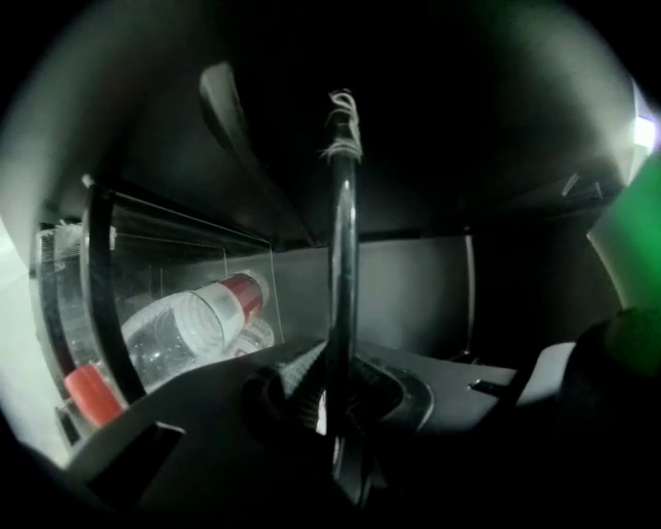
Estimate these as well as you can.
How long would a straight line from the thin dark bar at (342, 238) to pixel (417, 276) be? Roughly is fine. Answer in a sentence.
The segment joining the thin dark bar at (342, 238) and pixel (417, 276) has a length of 30 cm.
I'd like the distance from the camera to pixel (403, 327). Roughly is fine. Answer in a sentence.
From where the picture was taken, pixel (403, 327) is about 32 cm away.
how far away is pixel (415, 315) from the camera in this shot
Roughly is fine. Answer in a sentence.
Measured from the camera, pixel (415, 315) is 31 cm away.
